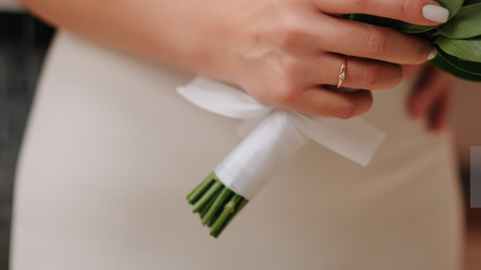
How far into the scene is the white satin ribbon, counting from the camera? Its depth is about 21.2 in.
